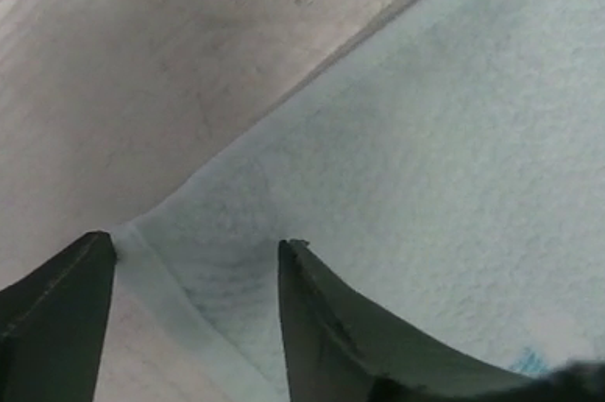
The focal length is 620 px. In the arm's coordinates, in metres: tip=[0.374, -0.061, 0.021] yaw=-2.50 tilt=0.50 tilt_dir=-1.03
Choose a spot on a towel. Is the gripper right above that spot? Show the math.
Towel: at (499, 169)
Where the gripper would land: (192, 235)
Error right in the image: about 0.078 m
Error up in the image: about 0.016 m
Image right, in the arm's axes = (cos(yaw), sin(yaw)) = (cos(-2.50), sin(-2.50)) = (-0.801, -0.598)
Image up, in the arm's axes = (-sin(yaw), cos(yaw)) = (0.598, -0.801)
Move = error right * image right + error up * image up = 0.078 * (-0.801, -0.598) + 0.016 * (0.598, -0.801) = (-0.053, -0.059) m
Target = tip + move = (0.374, -0.061) + (-0.053, -0.059) = (0.321, -0.120) m
Distance to move = sqrt((-0.053)^2 + (-0.059)^2) = 0.079 m
Lined up (within 0.02 m)? 0.079 >= 0.02, so no
